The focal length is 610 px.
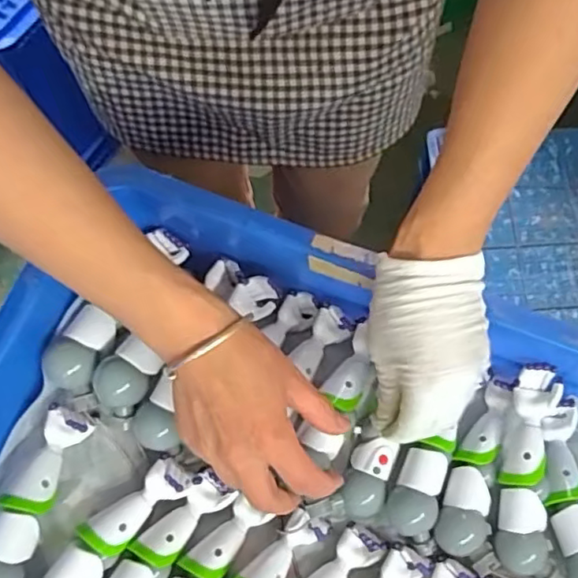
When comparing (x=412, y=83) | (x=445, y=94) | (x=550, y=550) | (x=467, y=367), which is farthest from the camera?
(x=445, y=94)

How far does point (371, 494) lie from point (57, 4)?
442 mm

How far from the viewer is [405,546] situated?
403 millimetres

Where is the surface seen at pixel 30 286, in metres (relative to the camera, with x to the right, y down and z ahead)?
(-0.170, 0.001, 0.421)

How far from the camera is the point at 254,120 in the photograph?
0.584 meters

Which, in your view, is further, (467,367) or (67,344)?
(67,344)

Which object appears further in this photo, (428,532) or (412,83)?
(412,83)

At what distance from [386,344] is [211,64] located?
0.317 m

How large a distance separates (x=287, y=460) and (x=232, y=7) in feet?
1.093

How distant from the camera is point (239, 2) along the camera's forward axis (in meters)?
0.477

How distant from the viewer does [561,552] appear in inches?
15.36

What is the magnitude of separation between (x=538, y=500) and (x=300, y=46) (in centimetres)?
41.1

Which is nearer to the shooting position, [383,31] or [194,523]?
[194,523]

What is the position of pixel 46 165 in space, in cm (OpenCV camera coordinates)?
(-11.7, -5.8, 31.8)

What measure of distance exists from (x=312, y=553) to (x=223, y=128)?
0.409 meters

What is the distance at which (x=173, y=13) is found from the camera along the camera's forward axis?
0.492 meters

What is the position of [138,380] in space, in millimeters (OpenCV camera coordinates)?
(-104, 65, 427)

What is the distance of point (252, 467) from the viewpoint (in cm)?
35.7

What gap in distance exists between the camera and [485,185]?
0.329 metres

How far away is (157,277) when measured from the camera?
1.104ft

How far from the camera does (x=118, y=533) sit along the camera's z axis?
0.393 metres

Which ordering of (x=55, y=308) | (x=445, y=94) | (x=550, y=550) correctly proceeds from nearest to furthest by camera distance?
(x=550, y=550) < (x=55, y=308) < (x=445, y=94)

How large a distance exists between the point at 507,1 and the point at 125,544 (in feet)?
1.261
